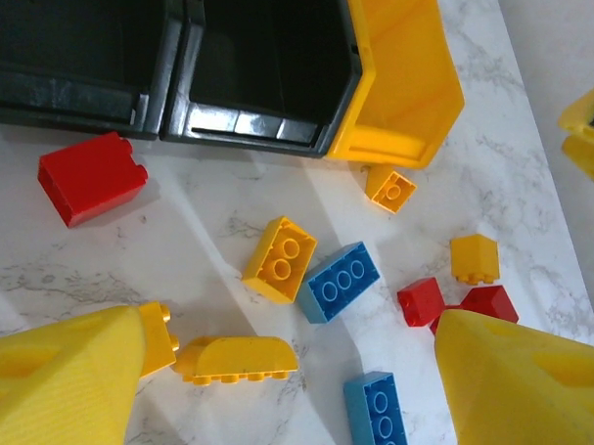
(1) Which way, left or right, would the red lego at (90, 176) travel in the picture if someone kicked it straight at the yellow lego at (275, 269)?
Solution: Right
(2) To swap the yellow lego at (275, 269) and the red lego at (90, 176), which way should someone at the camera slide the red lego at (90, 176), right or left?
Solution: Right
